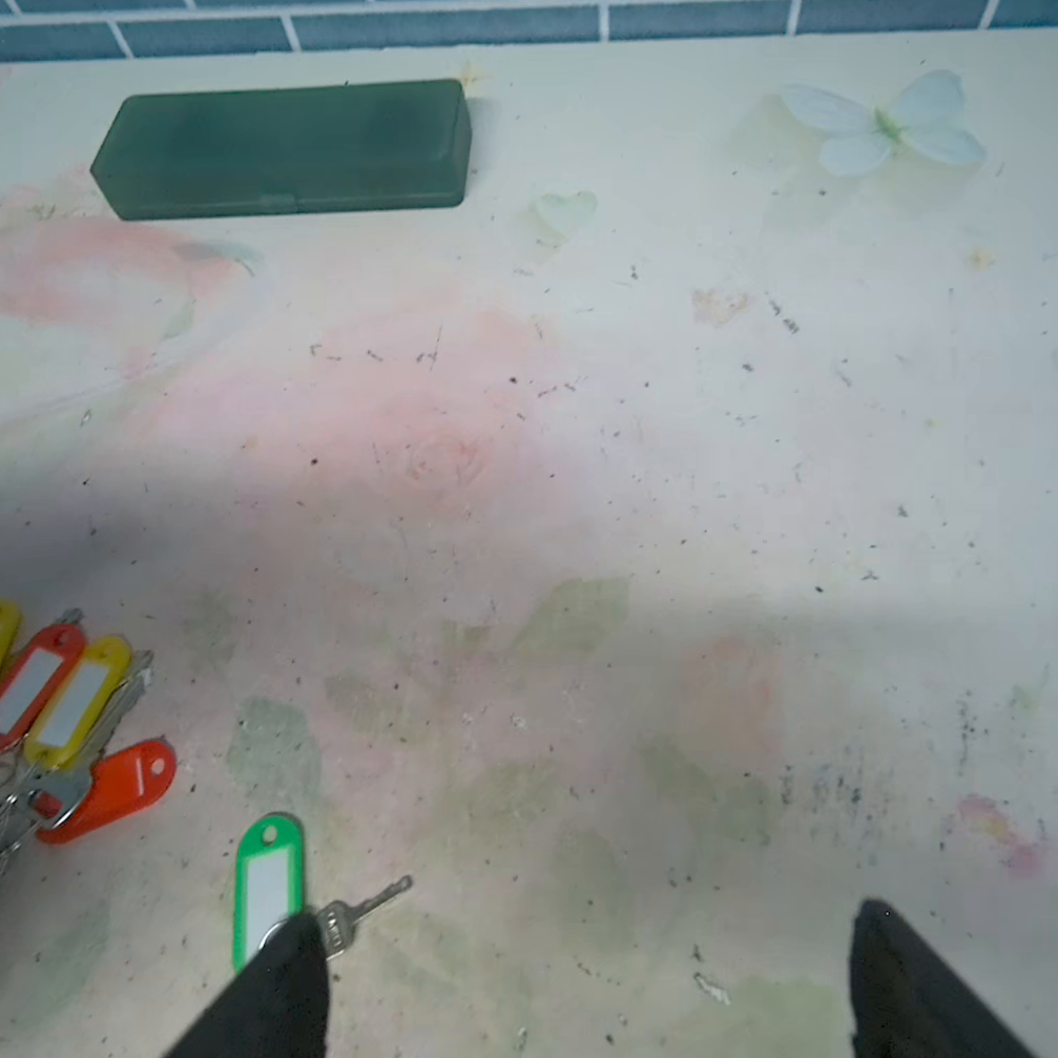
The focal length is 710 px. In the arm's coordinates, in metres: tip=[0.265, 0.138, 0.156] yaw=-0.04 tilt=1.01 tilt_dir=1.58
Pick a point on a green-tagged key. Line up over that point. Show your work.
Green-tagged key: at (267, 885)
Spot straight below the gripper: (614, 969)
Error right in the picture ~ -0.113 m
Error up in the picture ~ 0.024 m
Picture right, in the arm's axes = (cos(yaw), sin(yaw)) = (cos(-0.04), sin(-0.04)) = (0.999, -0.040)
Picture up, in the arm's axes = (-sin(yaw), cos(yaw)) = (0.040, 0.999)
Move = error right * picture right + error up * picture up = -0.113 * (0.999, -0.040) + 0.024 * (0.040, 0.999) = (-0.112, 0.028) m
Target = tip + move = (0.265, 0.138) + (-0.112, 0.028) = (0.153, 0.166) m
Distance to move = sqrt((-0.112)**2 + 0.028**2) = 0.115 m
Lined up already (within 0.02 m)? 0.115 >= 0.02, so no
